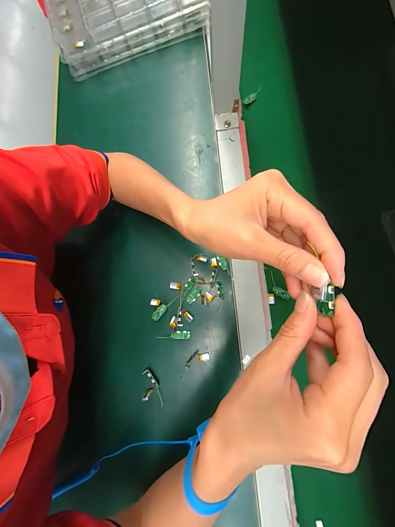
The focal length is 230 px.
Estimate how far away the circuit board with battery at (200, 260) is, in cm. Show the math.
Edges: (196, 254), (196, 277)
Physical size ≈ 3.6 cm
Size in the image = 277 − 254 = 23 px
Depth = focal length × physical size / size in the image = 230 × 3.6 / 23 = 36.0 cm
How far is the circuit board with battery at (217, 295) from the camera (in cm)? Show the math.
Edges: (216, 281), (219, 313)
Physical size ≈ 4.8 cm
Size in the image = √((219 − 216)² + (313 − 281)²) = 32 px
Depth = focal length × physical size / size in the image = 230 × 4.8 / 32 = 34.5 cm
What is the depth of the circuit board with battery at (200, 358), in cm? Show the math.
Edges: (184, 365), (209, 354)
Physical size ≈ 4.0 cm
Size in the image = √((209 − 184)² + (365 − 354)²) = 27 px
Depth = focal length × physical size / size in the image = 230 × 4.0 / 27 = 34.1 cm
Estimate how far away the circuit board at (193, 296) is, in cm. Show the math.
Edges: (199, 288), (187, 303)
Physical size ≈ 2.9 cm
Size in the image = √((199 − 187)² + (303 − 288)²) = 19 px
Depth = focal length × physical size / size in the image = 230 × 2.9 / 19 = 35.1 cm
